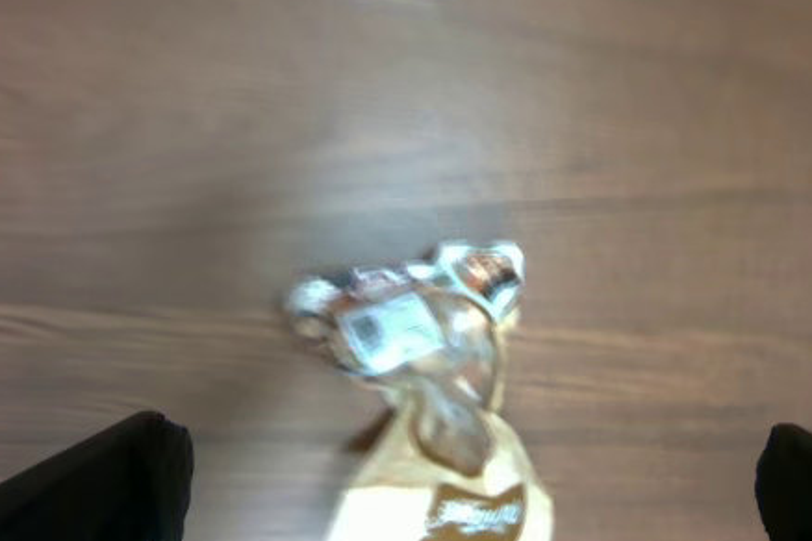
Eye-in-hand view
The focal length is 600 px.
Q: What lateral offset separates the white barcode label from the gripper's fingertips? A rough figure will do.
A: To line the gripper up with the white barcode label, it needs to move 5 centimeters to the left.
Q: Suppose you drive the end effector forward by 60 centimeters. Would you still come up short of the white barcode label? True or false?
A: false
